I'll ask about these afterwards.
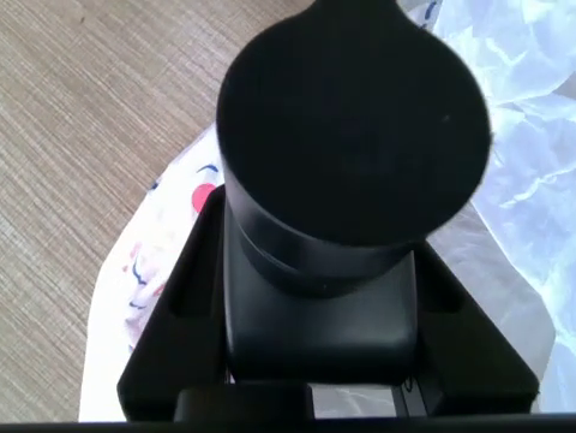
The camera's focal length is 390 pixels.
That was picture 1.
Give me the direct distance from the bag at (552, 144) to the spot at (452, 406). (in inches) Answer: 6.0
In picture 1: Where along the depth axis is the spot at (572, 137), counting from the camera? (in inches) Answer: 6.8
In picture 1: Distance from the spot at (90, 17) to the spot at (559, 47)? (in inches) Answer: 9.0
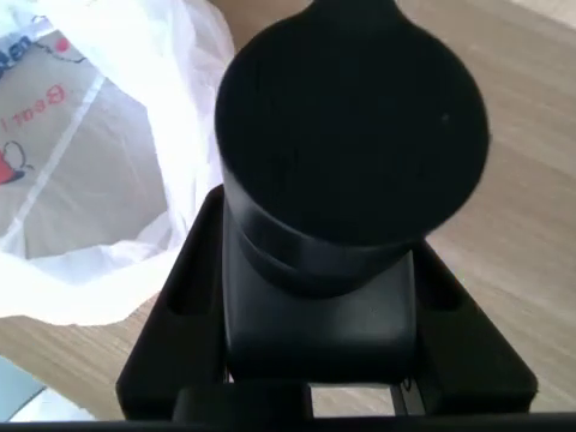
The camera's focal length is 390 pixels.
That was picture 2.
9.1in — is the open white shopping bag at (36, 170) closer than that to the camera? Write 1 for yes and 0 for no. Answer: 0
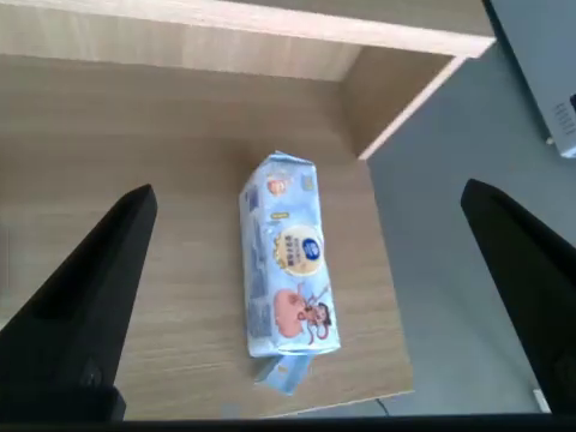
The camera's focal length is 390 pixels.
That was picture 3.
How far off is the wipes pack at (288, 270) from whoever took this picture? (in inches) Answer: 16.0
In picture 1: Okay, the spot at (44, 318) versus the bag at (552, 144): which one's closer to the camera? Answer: bag at (552, 144)
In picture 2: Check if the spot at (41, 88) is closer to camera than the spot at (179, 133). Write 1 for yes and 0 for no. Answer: 0
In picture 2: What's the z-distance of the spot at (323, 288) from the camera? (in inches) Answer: 2.6
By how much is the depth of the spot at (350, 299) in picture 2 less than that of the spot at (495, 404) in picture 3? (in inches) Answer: 48.8
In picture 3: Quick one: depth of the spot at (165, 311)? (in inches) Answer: 18.0
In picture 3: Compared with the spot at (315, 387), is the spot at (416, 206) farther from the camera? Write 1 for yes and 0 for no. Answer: 1
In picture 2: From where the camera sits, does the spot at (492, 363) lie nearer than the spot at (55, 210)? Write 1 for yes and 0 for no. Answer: 1
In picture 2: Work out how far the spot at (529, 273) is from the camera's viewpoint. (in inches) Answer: 12.5
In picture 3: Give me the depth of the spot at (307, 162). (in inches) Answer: 18.2
